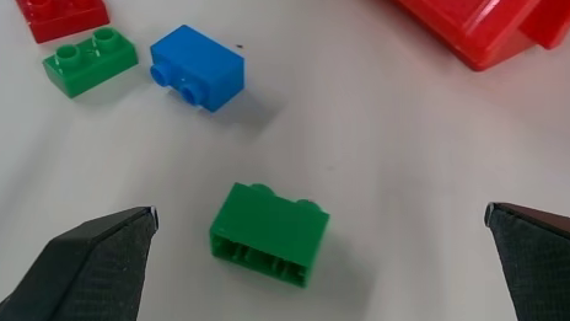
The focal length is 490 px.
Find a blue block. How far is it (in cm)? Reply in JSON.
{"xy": [192, 64], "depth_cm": 19.0}
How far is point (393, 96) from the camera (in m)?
0.214
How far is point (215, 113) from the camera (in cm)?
20.2
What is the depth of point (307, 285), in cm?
15.7
